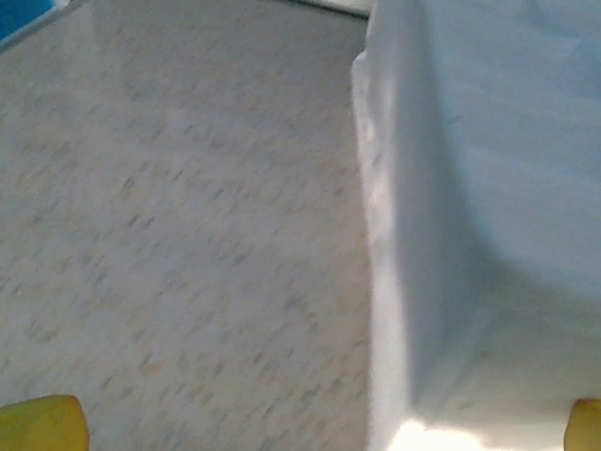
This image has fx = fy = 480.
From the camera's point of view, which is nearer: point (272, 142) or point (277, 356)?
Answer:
Point (277, 356) is nearer.
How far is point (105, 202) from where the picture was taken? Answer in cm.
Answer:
Depth: 22.3 cm.
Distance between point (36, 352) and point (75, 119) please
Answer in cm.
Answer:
It comes to 14.6 cm.
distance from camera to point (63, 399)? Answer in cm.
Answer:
I'd estimate 8.7 cm.
